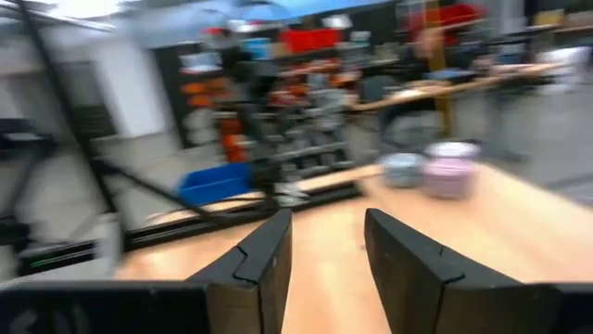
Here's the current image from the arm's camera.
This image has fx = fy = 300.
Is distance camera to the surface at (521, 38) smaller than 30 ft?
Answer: Yes.
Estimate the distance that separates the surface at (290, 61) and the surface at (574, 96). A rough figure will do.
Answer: About 14 ft.
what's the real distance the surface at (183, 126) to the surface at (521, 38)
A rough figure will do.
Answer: About 16 ft.
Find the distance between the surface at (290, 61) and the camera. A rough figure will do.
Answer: About 7 ft.
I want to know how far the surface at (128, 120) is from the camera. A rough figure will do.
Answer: About 15 ft.
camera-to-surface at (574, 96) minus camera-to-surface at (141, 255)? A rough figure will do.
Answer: About 11 ft.
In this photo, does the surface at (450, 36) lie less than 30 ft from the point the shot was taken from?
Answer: Yes.
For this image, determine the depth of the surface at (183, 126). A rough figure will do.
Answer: About 14 ft.
